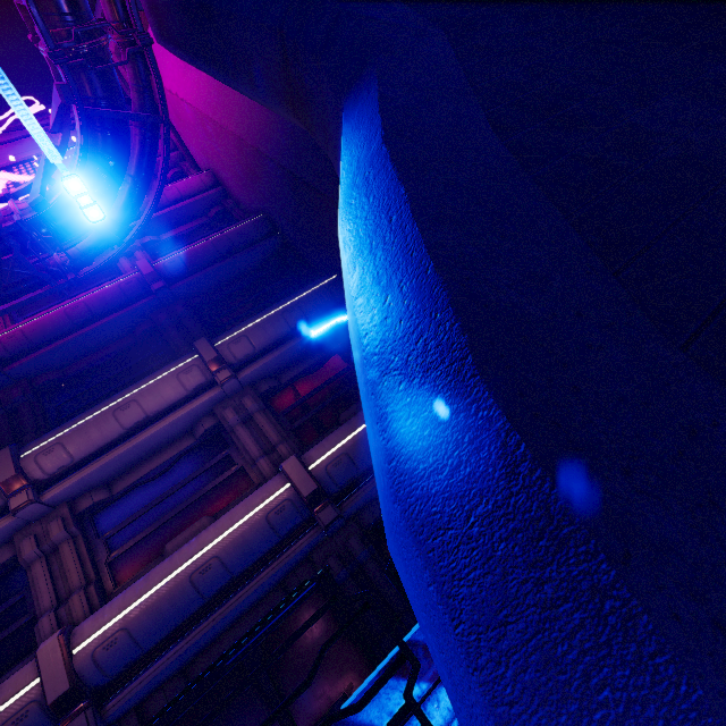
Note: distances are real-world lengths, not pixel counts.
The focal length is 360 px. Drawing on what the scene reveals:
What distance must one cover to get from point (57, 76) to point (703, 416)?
1601cm

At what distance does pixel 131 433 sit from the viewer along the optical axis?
9.30m

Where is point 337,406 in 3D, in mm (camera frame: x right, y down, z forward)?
(-736, 1259, 10461)

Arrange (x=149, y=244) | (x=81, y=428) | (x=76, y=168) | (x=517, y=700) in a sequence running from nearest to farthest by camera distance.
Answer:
(x=517, y=700), (x=81, y=428), (x=76, y=168), (x=149, y=244)

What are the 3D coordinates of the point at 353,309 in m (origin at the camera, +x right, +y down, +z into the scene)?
(-0.04, -0.24, 1.62)

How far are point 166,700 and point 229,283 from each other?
11.5 m

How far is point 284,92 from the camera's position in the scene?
15.5 feet

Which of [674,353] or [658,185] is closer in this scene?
[674,353]

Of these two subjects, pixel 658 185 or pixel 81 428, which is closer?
pixel 658 185

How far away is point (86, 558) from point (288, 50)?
10350 mm

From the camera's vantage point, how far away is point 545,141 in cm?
234

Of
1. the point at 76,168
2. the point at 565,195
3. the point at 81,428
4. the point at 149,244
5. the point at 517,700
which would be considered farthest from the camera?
the point at 149,244

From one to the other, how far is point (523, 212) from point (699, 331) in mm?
832

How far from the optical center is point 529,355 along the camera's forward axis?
980 mm

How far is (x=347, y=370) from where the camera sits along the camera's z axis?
1109cm

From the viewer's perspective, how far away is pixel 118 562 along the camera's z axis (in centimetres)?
834

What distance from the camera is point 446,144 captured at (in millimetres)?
1688

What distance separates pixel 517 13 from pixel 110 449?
440 inches

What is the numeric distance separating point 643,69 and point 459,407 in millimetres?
3811

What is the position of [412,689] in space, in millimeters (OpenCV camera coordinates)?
(299, 1978, 2201)

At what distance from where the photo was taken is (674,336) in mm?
1399

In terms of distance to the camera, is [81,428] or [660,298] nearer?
[660,298]

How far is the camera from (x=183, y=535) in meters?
8.25
